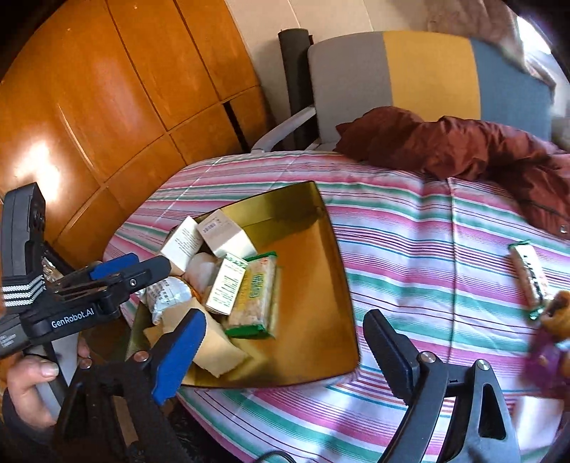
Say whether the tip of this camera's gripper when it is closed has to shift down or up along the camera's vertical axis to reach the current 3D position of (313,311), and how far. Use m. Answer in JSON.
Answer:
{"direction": "down", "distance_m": 0.033}

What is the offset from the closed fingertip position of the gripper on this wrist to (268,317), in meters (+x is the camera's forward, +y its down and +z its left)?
(0.112, 0.040, 0.019)

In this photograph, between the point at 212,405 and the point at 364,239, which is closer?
the point at 212,405

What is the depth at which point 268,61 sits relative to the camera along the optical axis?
39.53 inches

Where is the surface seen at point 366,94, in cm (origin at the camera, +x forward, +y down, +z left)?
(70.3, -65.1, -34.5)

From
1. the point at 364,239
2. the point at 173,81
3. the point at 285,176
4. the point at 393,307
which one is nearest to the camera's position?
the point at 393,307

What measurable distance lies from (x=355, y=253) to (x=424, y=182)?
0.714ft

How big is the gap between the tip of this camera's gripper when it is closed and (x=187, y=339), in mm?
61

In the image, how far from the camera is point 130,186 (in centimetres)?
74.6

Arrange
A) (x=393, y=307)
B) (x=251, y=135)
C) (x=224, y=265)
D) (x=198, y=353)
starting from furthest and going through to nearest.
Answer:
(x=251, y=135) > (x=224, y=265) > (x=393, y=307) > (x=198, y=353)

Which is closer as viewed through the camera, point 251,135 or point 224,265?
point 224,265

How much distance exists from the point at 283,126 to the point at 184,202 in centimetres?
50.6

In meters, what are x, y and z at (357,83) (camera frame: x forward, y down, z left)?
(0.692, -0.702, -0.308)

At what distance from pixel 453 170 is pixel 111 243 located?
966 millimetres

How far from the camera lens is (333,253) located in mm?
278

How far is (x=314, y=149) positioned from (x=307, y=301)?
3.065 ft

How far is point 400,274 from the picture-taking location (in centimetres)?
23.4

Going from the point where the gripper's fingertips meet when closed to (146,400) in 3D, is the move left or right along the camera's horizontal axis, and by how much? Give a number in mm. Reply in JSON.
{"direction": "left", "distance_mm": 45}

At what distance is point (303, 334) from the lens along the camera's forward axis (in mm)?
225

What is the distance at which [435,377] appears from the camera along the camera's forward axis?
54 mm

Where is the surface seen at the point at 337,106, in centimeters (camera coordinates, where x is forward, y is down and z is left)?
(81.8, -65.1, -24.0)

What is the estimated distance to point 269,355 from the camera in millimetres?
219

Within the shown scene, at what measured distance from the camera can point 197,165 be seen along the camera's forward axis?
74.1 cm

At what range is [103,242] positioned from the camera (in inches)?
27.20

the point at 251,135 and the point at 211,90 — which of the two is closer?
the point at 211,90

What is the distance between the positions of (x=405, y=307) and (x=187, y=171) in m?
0.829

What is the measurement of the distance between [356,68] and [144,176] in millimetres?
1032
